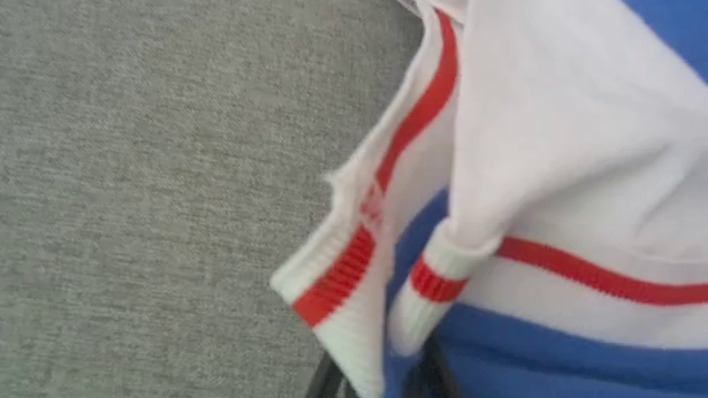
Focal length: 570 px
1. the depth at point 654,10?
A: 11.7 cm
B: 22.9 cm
B
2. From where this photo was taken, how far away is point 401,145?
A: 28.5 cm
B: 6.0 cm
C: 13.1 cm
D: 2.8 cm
C
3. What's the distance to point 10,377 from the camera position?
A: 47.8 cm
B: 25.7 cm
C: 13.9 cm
C
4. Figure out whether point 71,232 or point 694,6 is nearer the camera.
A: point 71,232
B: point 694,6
A
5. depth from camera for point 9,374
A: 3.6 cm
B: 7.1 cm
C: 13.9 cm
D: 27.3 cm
C
